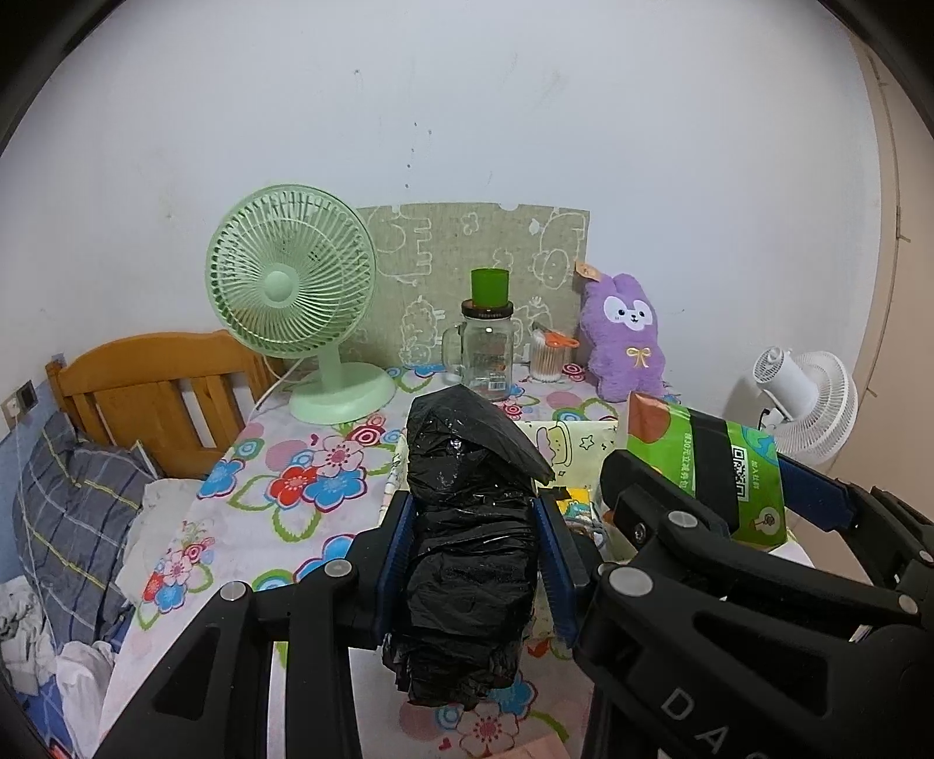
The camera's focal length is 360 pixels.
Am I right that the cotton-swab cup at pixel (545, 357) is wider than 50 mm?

Yes.

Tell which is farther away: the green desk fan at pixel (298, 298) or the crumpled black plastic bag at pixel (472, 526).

green desk fan

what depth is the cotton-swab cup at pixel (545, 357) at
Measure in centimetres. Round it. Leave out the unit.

57

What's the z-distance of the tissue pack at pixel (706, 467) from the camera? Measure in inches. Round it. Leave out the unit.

4

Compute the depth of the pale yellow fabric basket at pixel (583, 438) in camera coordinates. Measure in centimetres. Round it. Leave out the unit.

31

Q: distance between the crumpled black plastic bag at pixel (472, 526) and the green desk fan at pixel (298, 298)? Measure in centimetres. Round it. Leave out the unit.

35

